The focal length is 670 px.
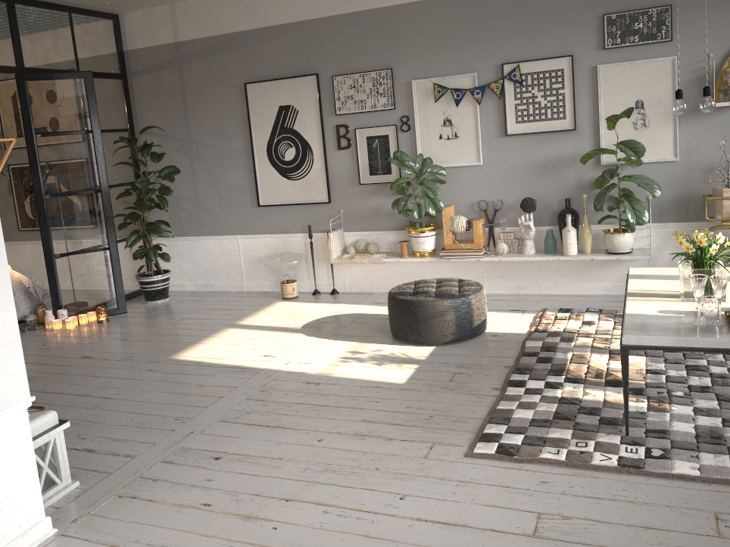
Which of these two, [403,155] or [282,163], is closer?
[403,155]

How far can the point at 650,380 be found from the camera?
3795 mm

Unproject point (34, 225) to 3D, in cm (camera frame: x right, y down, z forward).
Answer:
(-398, -57, 802)

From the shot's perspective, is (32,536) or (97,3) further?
(97,3)

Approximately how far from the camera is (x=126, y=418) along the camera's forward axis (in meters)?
3.99

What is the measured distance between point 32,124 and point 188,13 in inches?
74.2

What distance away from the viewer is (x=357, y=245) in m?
6.33

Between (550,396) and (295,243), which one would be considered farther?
(295,243)

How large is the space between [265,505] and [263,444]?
59 centimetres

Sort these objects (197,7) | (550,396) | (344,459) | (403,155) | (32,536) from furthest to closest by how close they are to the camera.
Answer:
(197,7) → (403,155) → (550,396) → (344,459) → (32,536)

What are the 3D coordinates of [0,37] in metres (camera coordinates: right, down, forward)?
(-3.15, -2.04, 5.66)

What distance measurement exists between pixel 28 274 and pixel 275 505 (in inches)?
261

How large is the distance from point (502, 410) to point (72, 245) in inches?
176

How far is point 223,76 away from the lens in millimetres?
6624

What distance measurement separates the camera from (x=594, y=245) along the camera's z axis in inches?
222

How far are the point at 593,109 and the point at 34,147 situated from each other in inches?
192

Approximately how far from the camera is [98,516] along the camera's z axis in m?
2.94

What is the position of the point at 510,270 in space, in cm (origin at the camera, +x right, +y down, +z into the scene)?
(129, -3, 596)

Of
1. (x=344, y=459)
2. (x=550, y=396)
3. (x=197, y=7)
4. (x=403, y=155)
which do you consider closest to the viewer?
(x=344, y=459)

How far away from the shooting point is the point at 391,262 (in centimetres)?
638

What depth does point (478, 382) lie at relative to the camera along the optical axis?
13.2 ft

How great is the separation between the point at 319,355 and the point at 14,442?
2.35 meters

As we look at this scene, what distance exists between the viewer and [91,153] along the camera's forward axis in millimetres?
6167
